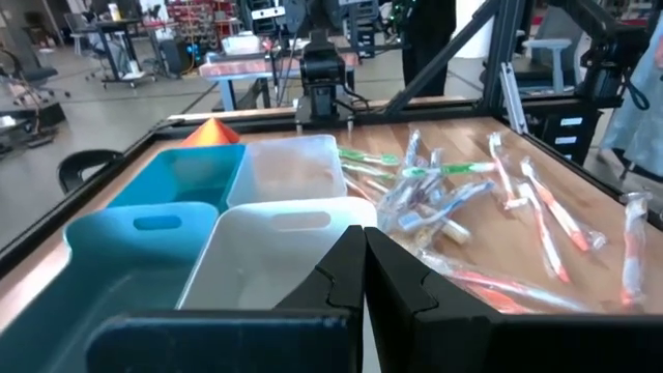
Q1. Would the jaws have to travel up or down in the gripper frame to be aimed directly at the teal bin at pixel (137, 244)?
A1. down

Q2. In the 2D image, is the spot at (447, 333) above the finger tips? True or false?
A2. false

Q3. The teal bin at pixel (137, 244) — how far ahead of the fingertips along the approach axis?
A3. 0.200 m

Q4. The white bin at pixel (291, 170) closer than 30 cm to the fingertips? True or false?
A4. false

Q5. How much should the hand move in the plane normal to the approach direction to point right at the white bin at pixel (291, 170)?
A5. left: 0.077 m and down: 0.096 m

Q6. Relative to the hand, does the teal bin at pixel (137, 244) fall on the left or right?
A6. left

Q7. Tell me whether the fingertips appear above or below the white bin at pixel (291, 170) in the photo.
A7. below

